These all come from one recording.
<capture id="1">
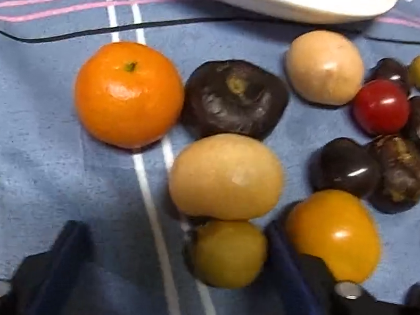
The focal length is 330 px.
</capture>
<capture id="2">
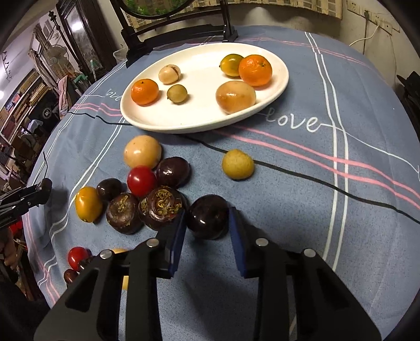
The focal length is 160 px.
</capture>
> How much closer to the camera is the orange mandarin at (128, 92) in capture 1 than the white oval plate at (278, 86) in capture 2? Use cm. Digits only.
4.1
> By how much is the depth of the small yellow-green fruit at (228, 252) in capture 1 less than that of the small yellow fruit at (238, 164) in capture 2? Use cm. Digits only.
2.4
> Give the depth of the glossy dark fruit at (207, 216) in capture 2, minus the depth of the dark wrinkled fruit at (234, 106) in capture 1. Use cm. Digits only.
-2.2
